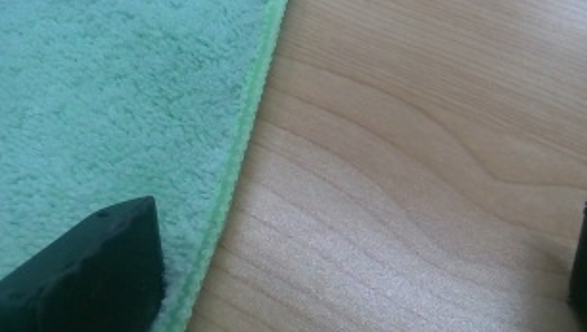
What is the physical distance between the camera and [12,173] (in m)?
0.10

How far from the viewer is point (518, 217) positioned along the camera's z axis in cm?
9.9

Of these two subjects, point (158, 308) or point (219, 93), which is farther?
point (219, 93)

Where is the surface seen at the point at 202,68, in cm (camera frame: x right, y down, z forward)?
(-2.4, -2.6, 11.3)

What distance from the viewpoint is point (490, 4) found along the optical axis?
13.5 centimetres

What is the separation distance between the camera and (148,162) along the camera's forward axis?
101mm

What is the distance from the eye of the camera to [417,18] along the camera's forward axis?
13.4cm

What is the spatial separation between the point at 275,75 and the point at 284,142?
0.02 metres

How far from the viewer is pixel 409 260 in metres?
0.10

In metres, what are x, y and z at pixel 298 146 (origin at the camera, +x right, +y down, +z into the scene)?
(0.002, -0.005, 0.114)

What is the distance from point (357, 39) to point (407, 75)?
2.1 centimetres

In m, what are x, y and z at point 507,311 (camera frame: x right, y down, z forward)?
(0.048, 0.033, 0.089)

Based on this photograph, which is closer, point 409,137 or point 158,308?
point 158,308

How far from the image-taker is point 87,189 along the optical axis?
3.93 inches

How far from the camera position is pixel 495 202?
0.10m

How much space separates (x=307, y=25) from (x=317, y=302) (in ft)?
0.28

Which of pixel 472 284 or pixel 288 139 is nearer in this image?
pixel 472 284

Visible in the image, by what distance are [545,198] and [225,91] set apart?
86 mm

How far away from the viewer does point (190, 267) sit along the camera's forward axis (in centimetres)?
9.1

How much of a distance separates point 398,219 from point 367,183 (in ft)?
0.04

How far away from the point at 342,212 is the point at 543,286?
0.165 ft
